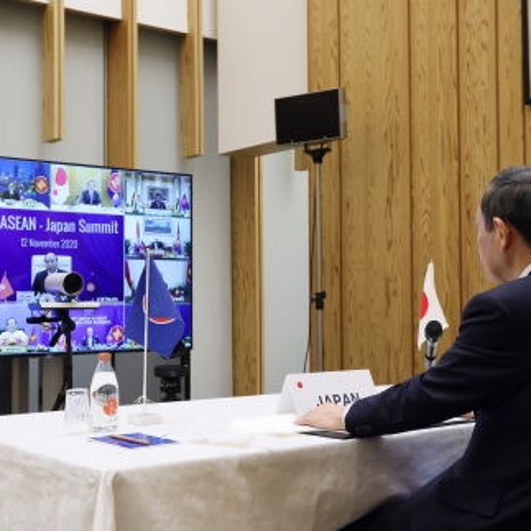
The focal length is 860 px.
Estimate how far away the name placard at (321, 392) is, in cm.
238.5
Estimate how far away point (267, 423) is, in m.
2.21
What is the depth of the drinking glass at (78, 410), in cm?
211.1
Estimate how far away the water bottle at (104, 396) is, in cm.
212.3
